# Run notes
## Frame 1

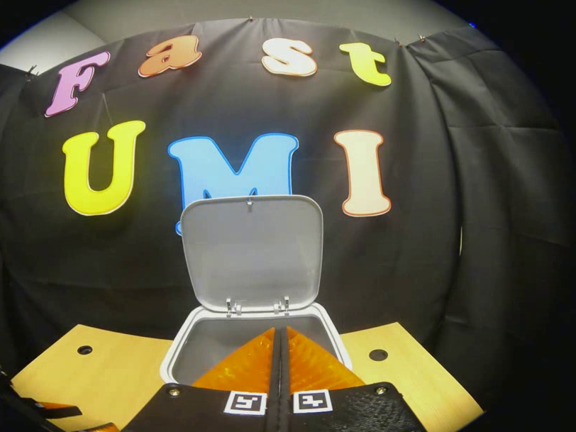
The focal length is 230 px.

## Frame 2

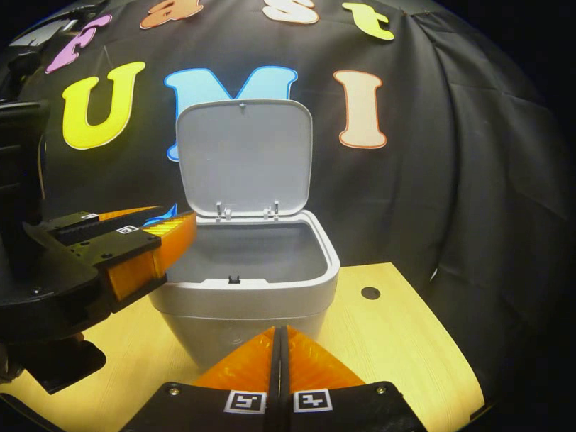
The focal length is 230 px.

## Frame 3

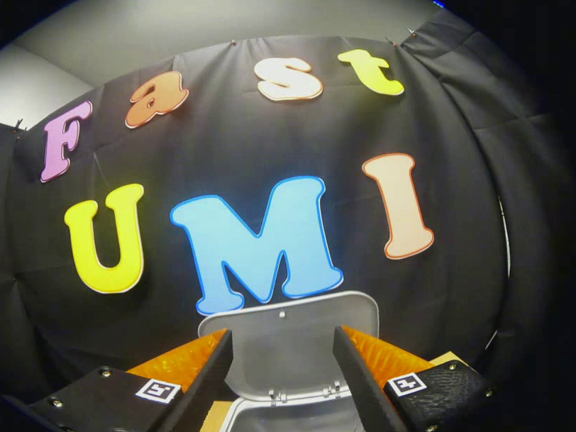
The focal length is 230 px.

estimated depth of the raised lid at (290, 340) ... 0.202 m
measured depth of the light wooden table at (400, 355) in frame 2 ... 0.343 m
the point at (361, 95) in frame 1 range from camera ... 0.597 m
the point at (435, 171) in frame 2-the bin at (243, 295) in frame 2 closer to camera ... the bin at (243, 295) in frame 2
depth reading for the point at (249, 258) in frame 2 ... 0.380 m
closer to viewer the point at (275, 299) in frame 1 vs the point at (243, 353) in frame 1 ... the point at (243, 353) in frame 1
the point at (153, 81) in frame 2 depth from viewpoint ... 0.415 m
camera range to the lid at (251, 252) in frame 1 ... 0.315 m
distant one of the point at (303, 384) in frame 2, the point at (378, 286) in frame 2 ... the point at (378, 286) in frame 2
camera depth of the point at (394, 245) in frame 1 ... 0.640 m
